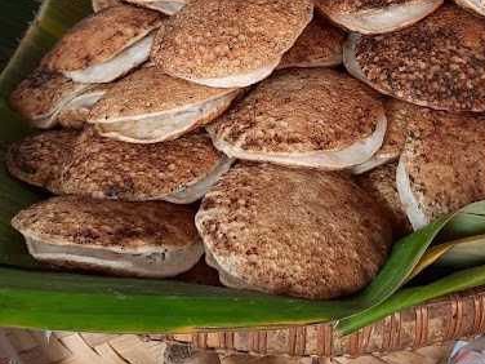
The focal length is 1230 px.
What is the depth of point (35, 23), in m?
0.869
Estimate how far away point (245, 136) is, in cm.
70.6
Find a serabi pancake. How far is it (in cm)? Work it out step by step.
Position in the image: (293, 231)
Edges: (197, 218), (388, 247)
Apparent size = √((388 − 197)² + (247 − 218)²) = 193 px
Physical size ≈ 10.5 cm
Depth = focal length × physical size ÷ apparent size = 1230 × 10.5 ÷ 193 = 66.9 cm
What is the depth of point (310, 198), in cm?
68.8
